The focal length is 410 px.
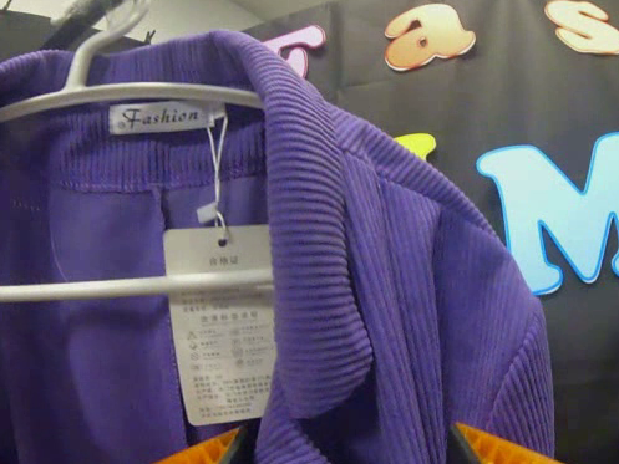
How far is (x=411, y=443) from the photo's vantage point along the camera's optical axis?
4.43 inches

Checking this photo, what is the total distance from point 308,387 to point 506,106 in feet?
2.590

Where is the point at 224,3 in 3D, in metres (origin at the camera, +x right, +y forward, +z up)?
(-0.619, 2.260, 1.764)

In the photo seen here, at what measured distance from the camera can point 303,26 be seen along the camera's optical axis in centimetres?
104.3

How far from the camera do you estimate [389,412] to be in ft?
0.377

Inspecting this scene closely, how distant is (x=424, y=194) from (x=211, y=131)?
9.9cm

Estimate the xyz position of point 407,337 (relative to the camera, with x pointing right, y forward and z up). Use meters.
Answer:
(0.035, 0.135, -0.043)

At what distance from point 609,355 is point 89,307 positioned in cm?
67.1

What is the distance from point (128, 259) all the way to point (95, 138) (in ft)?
0.216

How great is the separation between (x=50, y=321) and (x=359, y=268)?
145mm

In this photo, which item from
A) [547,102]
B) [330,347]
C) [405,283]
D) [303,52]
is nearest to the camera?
[330,347]

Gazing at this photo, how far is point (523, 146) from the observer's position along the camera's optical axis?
2.161 feet

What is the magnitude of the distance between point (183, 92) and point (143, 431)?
0.560 ft

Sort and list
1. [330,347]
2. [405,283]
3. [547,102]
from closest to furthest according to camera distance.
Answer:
[330,347] → [405,283] → [547,102]

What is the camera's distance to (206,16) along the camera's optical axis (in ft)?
7.225

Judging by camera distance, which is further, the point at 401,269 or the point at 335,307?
the point at 401,269

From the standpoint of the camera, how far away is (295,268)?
11.2 cm

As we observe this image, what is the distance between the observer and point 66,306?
0.156 meters

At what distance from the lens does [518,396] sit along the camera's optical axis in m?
0.137

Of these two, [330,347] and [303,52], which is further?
[303,52]

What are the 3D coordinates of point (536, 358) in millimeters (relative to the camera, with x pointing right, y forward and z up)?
(96, 143, -62)

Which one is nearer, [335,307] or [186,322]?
[335,307]

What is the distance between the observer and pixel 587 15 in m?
0.649
